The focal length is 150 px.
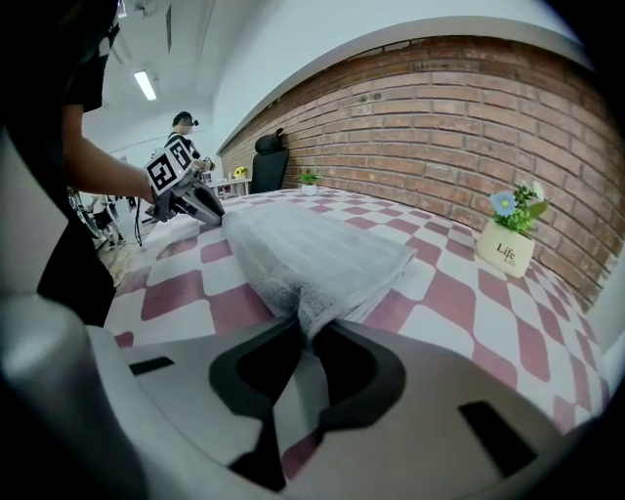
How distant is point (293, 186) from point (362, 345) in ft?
3.812

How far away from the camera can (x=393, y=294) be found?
14.5cm

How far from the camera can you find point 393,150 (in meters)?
0.485

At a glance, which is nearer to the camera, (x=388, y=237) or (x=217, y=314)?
(x=217, y=314)

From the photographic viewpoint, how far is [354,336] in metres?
0.074

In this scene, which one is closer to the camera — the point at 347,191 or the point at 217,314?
the point at 217,314

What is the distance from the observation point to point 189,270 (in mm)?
172

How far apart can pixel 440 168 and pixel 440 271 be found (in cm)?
44.8

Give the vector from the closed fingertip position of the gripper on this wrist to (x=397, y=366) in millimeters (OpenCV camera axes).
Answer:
(42, -3, -60)

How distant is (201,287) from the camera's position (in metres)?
0.146

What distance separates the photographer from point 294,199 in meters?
0.530

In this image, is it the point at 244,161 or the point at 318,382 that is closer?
the point at 318,382

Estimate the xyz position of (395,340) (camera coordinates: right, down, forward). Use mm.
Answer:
(45, 51, 67)

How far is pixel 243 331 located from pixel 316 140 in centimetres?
97.4

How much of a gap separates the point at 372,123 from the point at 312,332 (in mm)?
758

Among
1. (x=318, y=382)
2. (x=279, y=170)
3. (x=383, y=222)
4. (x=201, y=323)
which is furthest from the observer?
(x=279, y=170)

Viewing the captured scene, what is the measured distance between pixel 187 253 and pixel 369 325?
0.946ft

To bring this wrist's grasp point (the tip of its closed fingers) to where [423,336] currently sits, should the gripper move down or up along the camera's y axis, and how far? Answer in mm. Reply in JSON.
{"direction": "down", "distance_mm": 25}

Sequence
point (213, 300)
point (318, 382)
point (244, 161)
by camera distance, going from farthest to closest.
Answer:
point (244, 161)
point (213, 300)
point (318, 382)

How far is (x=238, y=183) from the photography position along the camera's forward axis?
161.2cm

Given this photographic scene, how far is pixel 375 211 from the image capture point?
1.385 feet

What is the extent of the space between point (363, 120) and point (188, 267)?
797 millimetres

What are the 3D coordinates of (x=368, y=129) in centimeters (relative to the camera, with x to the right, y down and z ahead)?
(24.3, -51.5, 52.1)

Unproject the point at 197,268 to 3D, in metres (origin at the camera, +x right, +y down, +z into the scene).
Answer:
(-0.164, 0.030, 0.178)

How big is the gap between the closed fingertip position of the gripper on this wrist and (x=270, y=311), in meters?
0.044

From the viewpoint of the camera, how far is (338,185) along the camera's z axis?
2.495ft

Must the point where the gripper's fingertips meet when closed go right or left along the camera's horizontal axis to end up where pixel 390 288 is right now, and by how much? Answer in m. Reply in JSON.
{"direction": "right", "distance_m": 0.092}
